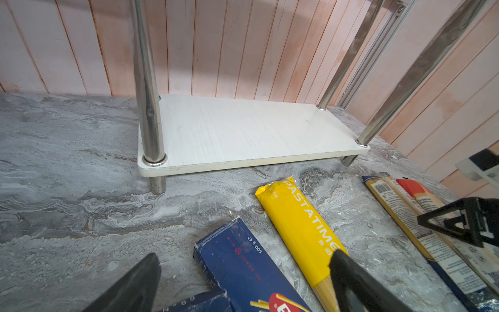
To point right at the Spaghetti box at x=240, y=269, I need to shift 3 mm to the left and 101 mm down.
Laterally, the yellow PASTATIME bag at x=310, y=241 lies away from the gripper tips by 100 mm to the right.
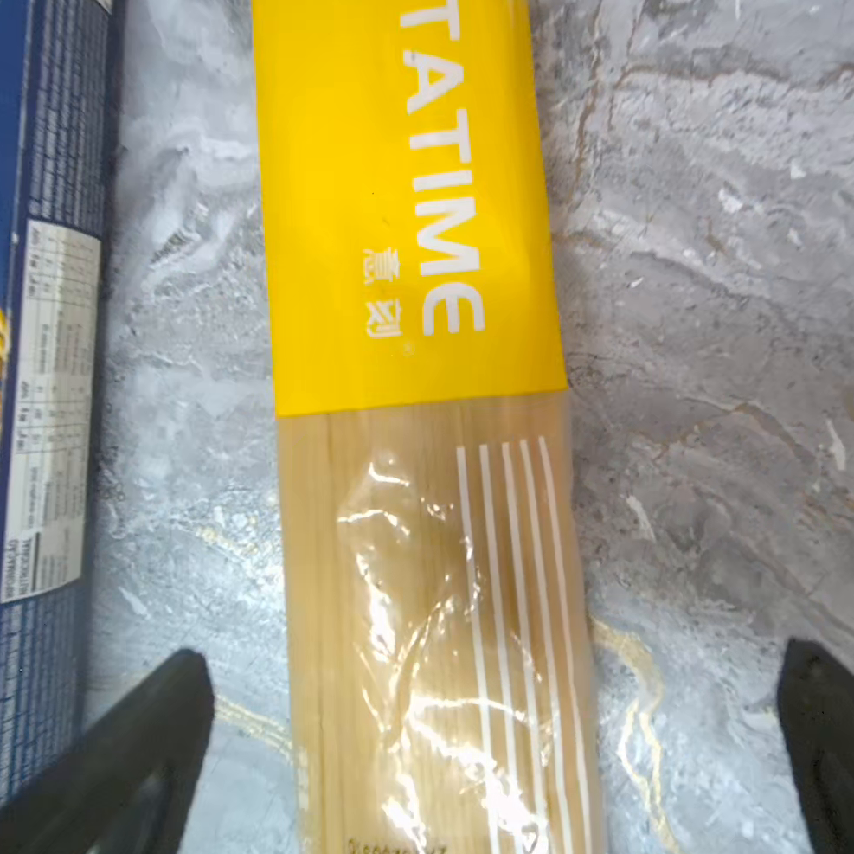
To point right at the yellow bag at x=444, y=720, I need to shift 9 mm to the left and 48 mm down.
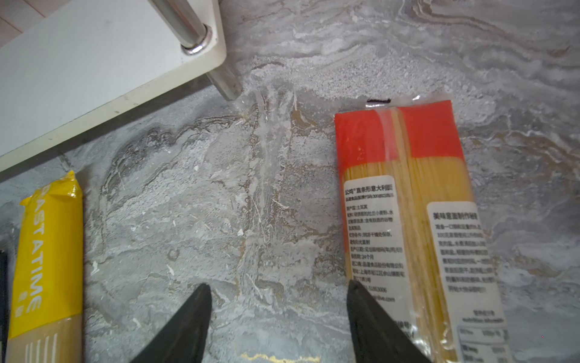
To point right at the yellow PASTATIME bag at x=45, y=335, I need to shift 213 mm to the left and 121 mm down.
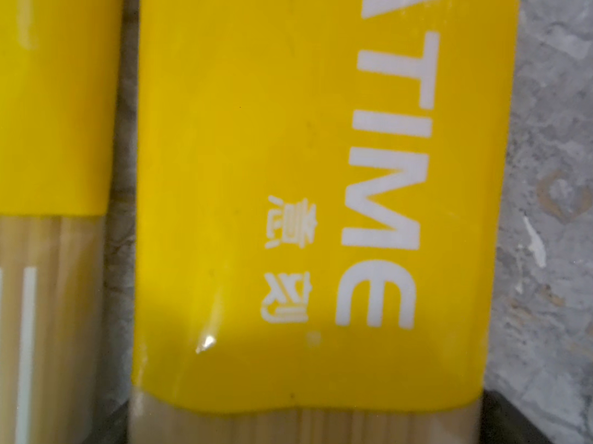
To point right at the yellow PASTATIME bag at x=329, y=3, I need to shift 4 mm to the right and 88 mm up.
